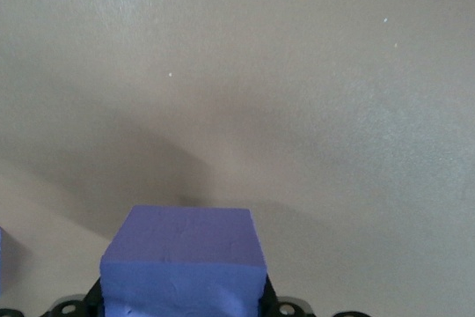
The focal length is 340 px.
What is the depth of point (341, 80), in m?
0.191
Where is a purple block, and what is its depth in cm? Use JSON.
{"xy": [184, 271], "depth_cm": 12.0}
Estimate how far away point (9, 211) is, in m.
0.226
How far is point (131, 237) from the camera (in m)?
0.136
